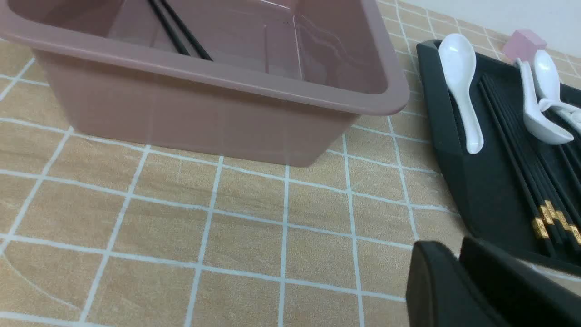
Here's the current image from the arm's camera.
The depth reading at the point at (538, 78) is 18.4 inches.
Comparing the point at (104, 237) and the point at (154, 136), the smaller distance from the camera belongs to the point at (104, 237).
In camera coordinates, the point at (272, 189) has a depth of 10.9 inches.
